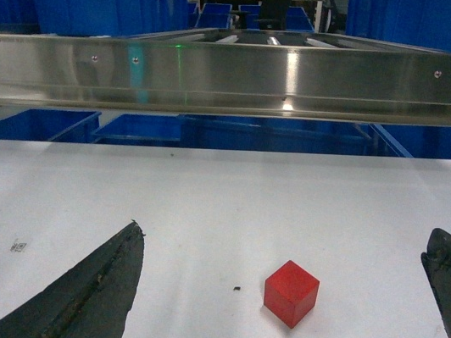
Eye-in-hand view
What move in the plane at right angles to the fingers makes the tool tip face the magnetic block at (291,293) head-on (centimeters)? Move the gripper 2.0 centimeters to the right and 17.9 centimeters down.
After going 20 centimeters forward, am I still short of the magnetic block at (291,293)? True or false? false
